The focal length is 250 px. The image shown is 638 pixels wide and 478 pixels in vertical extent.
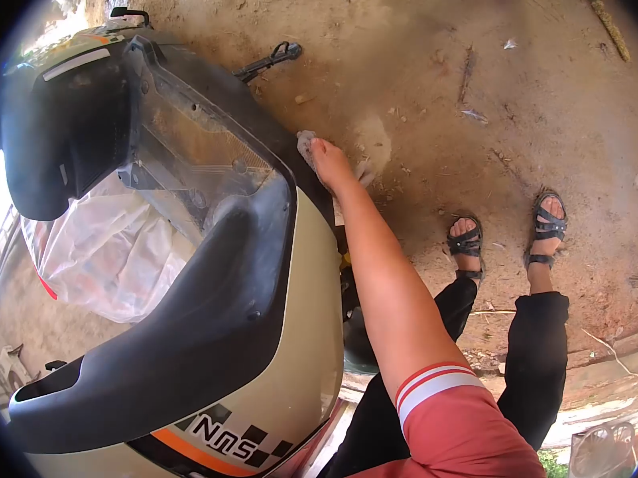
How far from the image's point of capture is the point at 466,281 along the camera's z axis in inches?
20.59

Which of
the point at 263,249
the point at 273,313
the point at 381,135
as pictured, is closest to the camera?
the point at 273,313

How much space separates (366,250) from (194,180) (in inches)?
15.12

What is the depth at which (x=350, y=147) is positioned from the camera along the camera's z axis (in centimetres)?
58.6

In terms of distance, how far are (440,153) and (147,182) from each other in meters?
0.730

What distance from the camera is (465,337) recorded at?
2.777 feet

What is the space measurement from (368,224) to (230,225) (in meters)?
0.235

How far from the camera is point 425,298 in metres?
0.232

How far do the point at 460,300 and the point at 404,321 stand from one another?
1.153 ft

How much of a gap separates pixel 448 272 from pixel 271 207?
57.6 centimetres

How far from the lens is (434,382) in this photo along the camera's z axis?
0.540 feet

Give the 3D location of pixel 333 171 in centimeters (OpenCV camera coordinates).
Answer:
(2.3, -11.2, 39.4)

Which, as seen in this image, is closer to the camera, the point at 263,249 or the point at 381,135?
the point at 263,249

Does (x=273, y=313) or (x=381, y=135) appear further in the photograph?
(x=381, y=135)

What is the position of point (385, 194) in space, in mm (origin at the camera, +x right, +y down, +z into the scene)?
(175, -118, 621)

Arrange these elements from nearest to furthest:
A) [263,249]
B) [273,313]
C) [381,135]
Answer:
[273,313]
[263,249]
[381,135]

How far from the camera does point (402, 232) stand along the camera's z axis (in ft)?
2.248

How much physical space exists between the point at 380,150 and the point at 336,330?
42.2cm

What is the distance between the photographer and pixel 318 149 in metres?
0.421

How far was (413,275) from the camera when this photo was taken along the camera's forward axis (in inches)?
9.81

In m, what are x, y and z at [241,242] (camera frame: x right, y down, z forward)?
(-0.124, 0.005, 0.376)

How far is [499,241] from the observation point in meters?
0.510
